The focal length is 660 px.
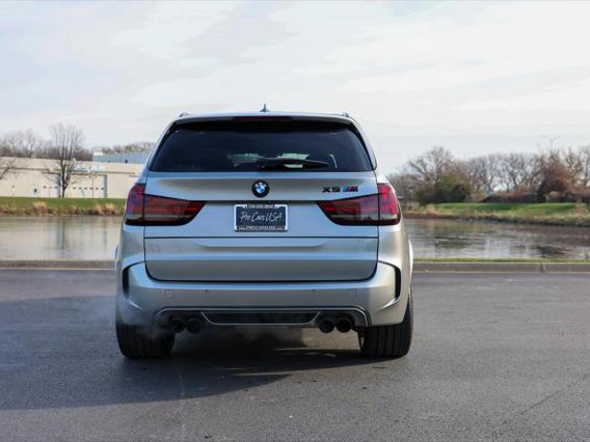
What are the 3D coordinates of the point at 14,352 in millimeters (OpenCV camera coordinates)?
(-2324, 1087, 5390)

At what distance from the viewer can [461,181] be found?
73523 mm

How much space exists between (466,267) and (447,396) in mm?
8390

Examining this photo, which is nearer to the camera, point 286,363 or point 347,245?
point 347,245

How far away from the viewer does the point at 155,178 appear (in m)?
4.37

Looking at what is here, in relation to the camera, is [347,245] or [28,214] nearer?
[347,245]

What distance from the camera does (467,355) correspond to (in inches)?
214

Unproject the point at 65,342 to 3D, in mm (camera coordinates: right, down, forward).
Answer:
(-2028, 1081, 5778)

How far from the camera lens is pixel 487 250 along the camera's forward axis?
720 inches

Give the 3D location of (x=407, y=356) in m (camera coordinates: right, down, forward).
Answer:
(0.91, 1.10, 5.33)

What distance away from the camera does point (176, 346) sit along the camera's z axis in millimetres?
5694

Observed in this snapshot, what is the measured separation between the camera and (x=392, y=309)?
441 cm

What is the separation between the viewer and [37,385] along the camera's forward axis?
14.5 feet

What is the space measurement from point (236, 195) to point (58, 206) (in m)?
46.3

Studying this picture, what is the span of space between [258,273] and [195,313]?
1.61ft

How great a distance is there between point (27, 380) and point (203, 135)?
2107 millimetres

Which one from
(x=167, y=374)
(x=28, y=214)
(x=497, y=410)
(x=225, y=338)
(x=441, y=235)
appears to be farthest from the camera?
(x=28, y=214)

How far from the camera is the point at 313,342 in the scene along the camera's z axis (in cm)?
584

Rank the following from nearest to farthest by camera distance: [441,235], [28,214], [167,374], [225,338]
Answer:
[167,374], [225,338], [441,235], [28,214]

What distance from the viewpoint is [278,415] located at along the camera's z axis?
383 centimetres

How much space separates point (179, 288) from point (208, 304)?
0.21 metres

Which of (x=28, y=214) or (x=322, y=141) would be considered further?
(x=28, y=214)

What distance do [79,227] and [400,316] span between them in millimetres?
25167
